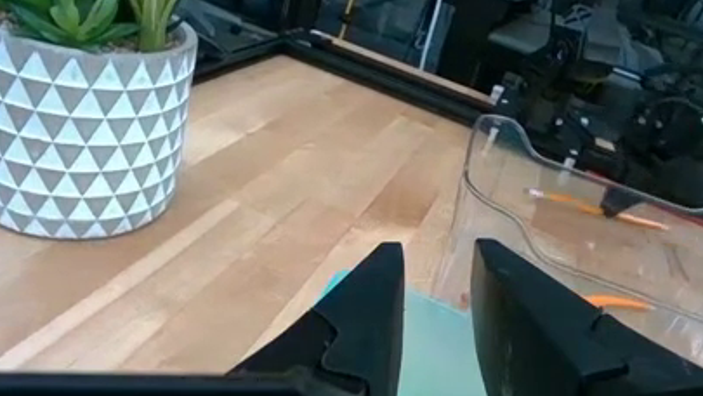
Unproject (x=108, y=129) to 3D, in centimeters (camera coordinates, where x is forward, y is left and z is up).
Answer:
(32.3, 13.6, 3.9)

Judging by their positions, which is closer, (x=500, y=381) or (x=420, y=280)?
(x=500, y=381)

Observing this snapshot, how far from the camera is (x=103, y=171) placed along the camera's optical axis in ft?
1.102

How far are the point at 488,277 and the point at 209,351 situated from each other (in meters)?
0.252

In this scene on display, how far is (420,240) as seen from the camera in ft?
1.504

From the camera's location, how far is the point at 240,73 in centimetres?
66.0

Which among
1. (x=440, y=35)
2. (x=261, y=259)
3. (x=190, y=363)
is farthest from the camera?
(x=440, y=35)

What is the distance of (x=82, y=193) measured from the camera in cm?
33.9

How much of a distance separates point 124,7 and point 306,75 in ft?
1.299

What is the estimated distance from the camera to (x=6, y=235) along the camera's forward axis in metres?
0.346

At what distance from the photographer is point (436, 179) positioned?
0.562 meters

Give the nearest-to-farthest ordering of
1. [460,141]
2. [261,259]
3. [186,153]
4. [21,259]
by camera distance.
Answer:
1. [21,259]
2. [261,259]
3. [186,153]
4. [460,141]

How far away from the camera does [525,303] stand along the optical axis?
7.6 centimetres

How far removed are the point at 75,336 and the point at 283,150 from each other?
0.269 m

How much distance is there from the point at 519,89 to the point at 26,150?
1.898 ft

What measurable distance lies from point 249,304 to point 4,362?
4.91 inches

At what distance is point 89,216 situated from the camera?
348mm

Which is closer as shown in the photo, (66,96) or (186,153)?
(66,96)

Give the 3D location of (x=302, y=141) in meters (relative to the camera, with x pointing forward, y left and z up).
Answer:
(0.557, 0.047, 0.056)

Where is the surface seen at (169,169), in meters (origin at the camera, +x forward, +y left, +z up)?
(0.373, 0.118, 0.019)

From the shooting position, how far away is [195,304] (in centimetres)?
33.7

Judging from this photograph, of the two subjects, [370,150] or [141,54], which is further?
[370,150]

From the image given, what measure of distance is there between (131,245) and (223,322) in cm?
8.5
